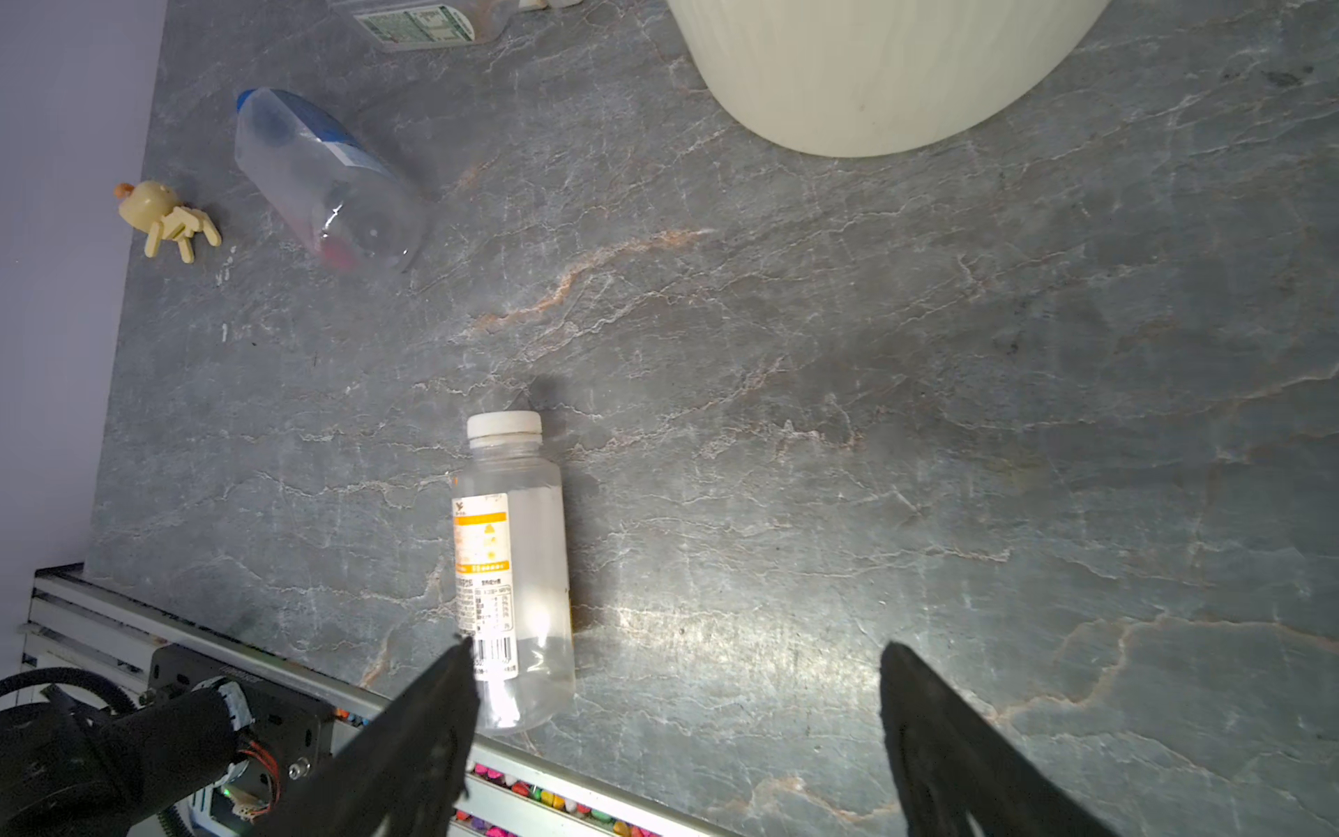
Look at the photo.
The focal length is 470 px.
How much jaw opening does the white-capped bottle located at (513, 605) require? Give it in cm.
Approximately 6 centimeters.
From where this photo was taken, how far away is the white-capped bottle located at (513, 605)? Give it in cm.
Approximately 23 centimeters.
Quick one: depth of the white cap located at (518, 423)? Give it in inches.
Approximately 10 inches.
